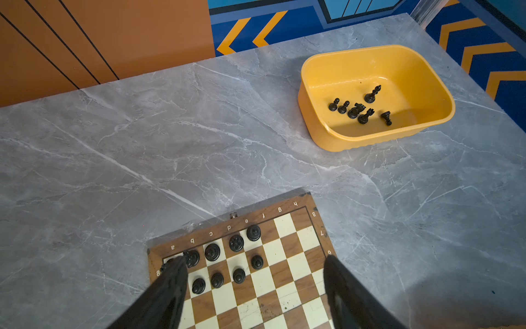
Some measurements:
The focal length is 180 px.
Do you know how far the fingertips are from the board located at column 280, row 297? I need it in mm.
approx 180mm

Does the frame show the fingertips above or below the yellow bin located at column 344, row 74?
In the frame, the fingertips are below the yellow bin located at column 344, row 74.

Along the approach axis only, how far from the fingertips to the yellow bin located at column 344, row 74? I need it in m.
Approx. 0.340m.

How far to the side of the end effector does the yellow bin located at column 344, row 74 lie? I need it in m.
Best guess: 0.181m right.

